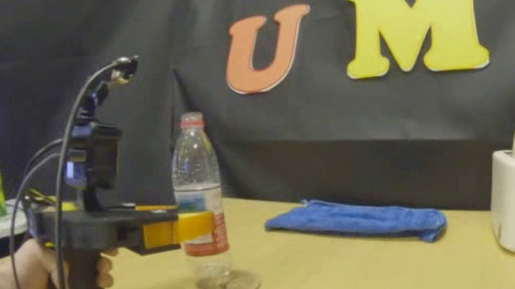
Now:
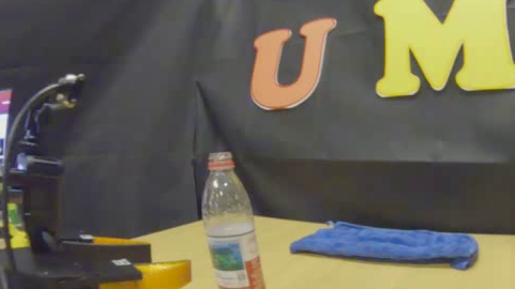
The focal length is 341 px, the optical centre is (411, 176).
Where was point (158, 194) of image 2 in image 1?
[137, 179]
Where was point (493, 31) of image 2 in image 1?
[460, 14]
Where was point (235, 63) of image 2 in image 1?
[210, 50]
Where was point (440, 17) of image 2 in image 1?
[409, 1]
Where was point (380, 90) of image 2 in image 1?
[351, 72]
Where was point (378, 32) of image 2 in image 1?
[350, 17]
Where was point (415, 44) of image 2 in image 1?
[385, 27]
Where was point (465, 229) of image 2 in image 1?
[434, 205]
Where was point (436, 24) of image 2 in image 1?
[405, 8]
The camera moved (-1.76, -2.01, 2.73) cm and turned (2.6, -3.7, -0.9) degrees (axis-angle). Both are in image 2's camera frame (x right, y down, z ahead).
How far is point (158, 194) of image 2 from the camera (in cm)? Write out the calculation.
Same point in image 1: (137, 179)
Lens distortion: too large to triangulate
Estimated depth ≈ 96.4 cm
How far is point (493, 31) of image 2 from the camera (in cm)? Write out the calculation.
Same point in image 1: (460, 14)
Lens distortion: too large to triangulate
Estimated depth ≈ 66.1 cm
